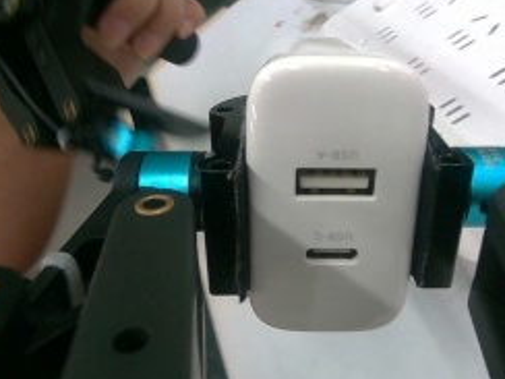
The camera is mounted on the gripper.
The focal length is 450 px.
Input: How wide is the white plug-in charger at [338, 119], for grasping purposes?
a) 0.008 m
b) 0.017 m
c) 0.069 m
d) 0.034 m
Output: d) 0.034 m
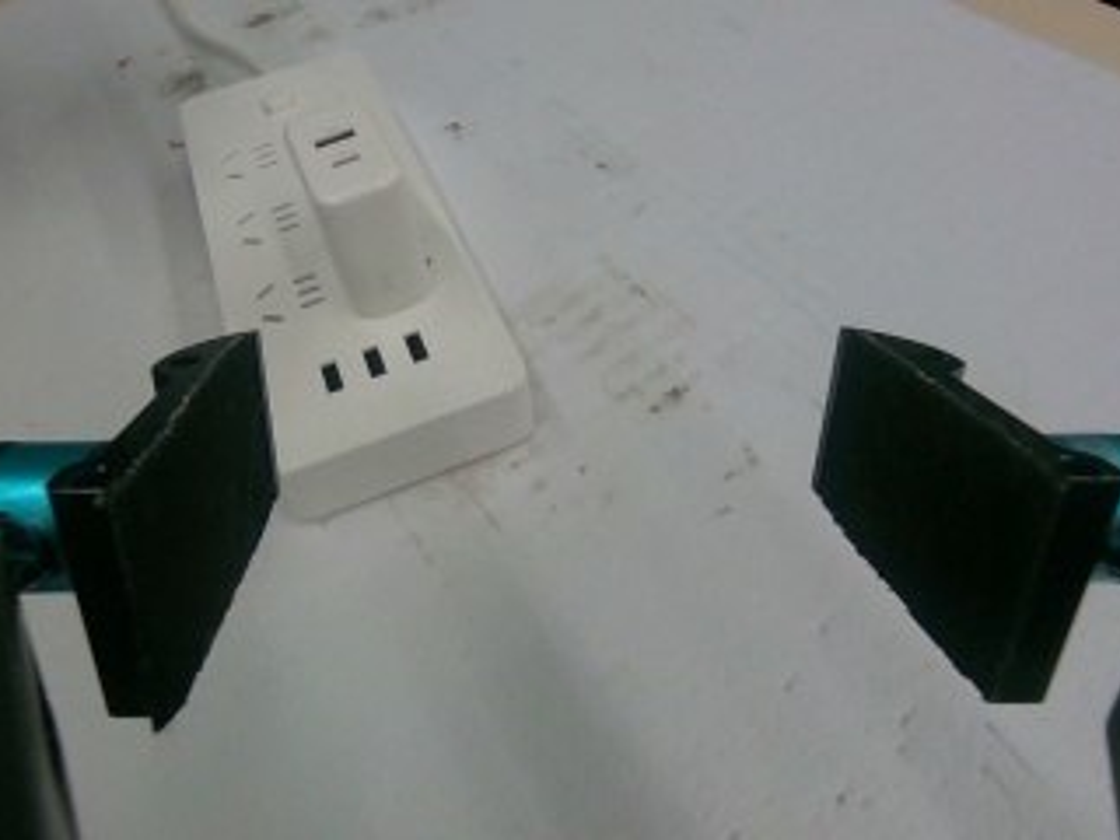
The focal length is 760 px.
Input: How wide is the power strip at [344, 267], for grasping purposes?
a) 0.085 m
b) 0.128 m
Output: a) 0.085 m
